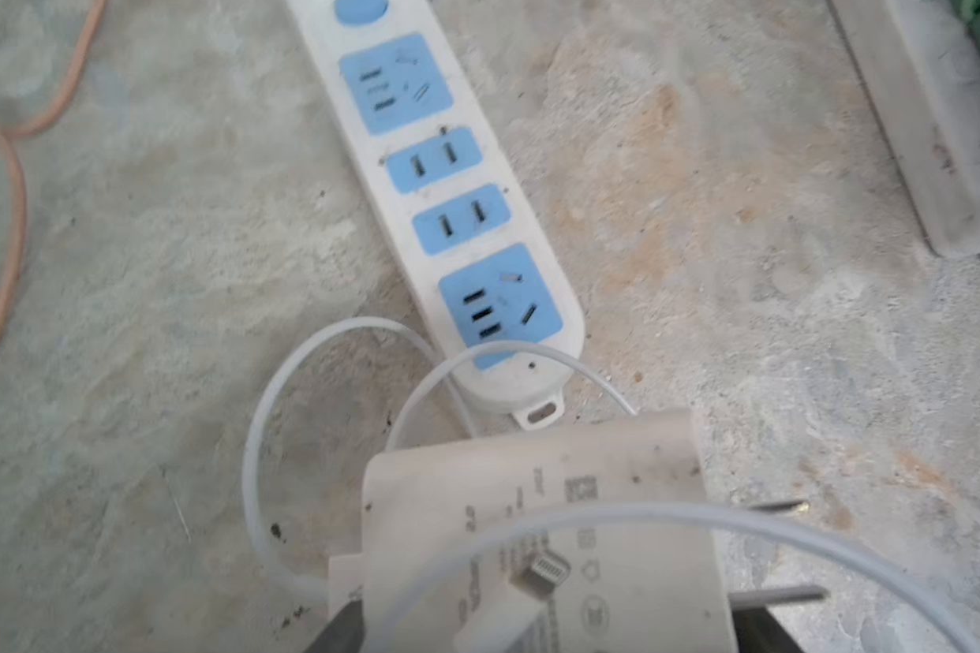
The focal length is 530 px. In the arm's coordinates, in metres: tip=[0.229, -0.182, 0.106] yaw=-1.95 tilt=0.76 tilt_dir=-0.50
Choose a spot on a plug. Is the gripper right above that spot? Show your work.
Plug: at (545, 581)
Spot straight below the gripper: (542, 628)
Gap right in the picture ≈ -0.001 m
Gap up in the picture ≈ 0.009 m
Picture right, in the arm's axes = (cos(yaw), sin(yaw)) = (cos(-1.95), sin(-1.95)) = (-0.370, -0.929)
Picture up, in the arm's axes = (-sin(yaw), cos(yaw)) = (0.929, -0.370)
Move = gap right × picture right + gap up × picture up = -0.001 × (-0.370, -0.929) + 0.009 × (0.929, -0.370) = (0.009, -0.002) m
Target = tip + move = (0.229, -0.182) + (0.009, -0.002) = (0.238, -0.184) m
Length of the move = √(0.009² + (-0.002)²) = 0.009 m
Lined up (within 0.02 m)? 0.009 < 0.02, so yes
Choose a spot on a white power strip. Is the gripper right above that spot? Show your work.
White power strip: at (424, 171)
Spot straight below the gripper: (542, 628)
Gap right in the picture ≈ -0.034 m
Gap up in the picture ≈ 0.126 m
Picture right, in the arm's axes = (cos(yaw), sin(yaw)) = (cos(-1.95), sin(-1.95)) = (-0.370, -0.929)
Picture up, in the arm's axes = (-sin(yaw), cos(yaw)) = (0.929, -0.370)
Move = gap right × picture right + gap up × picture up = -0.034 × (-0.370, -0.929) + 0.126 × (0.929, -0.370) = (0.130, -0.015) m
Target = tip + move = (0.229, -0.182) + (0.130, -0.015) = (0.359, -0.197) m
Length of the move = √(0.130² + (-0.015)²) = 0.131 m
Lined up (within 0.02 m)? 0.131 ≥ 0.02, so no
